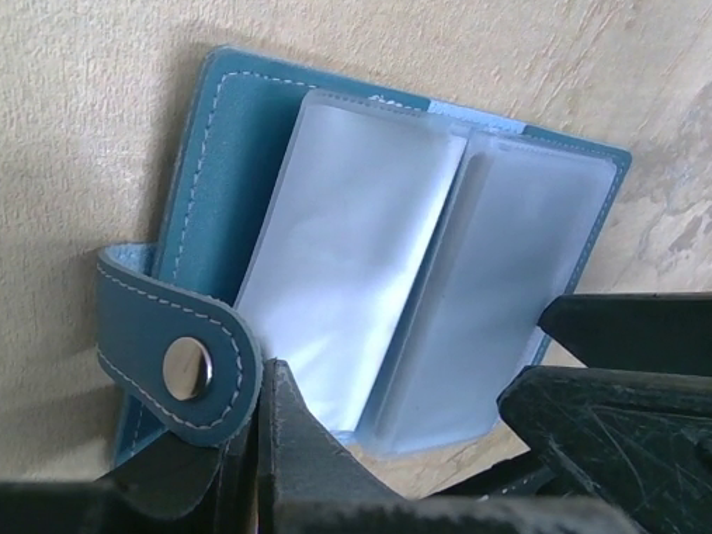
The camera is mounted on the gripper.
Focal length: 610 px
How far does pixel 393,30 sit from pixel 591,138 (inches)?
~3.7 inches
How far away does pixel 469,159 sit from the point where this was shot (inches)?
~6.1 inches
nearer the camera? pixel 184,447 or pixel 393,30
pixel 184,447
dist pixel 184,447 to pixel 278,70 (inches)?
~2.9 inches
